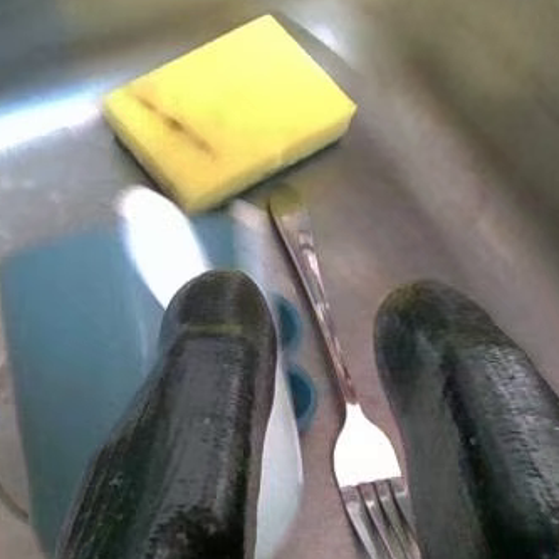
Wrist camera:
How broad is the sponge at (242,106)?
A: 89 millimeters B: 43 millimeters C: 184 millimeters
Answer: A
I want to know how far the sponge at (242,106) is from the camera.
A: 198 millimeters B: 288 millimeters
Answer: B
